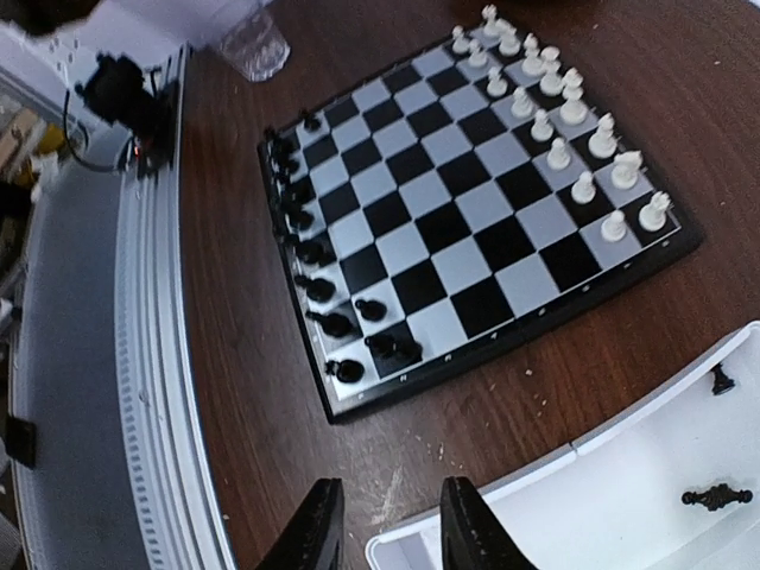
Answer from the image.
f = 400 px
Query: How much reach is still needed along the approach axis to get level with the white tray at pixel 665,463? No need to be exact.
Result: The white tray at pixel 665,463 is 6 centimeters ahead.
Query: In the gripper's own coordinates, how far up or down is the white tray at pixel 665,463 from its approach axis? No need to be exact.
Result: Move 9 centimeters down.
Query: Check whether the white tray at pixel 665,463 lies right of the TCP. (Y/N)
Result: Y
